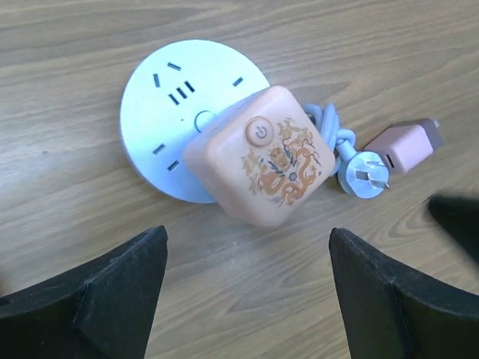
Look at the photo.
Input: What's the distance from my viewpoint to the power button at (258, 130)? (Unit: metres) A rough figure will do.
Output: 0.17 metres.
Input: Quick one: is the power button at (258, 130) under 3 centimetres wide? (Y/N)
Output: Y.
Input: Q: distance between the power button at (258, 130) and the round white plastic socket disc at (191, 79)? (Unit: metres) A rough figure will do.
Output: 0.07 metres.
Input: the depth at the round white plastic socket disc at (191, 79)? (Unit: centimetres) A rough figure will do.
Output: 21 centimetres.
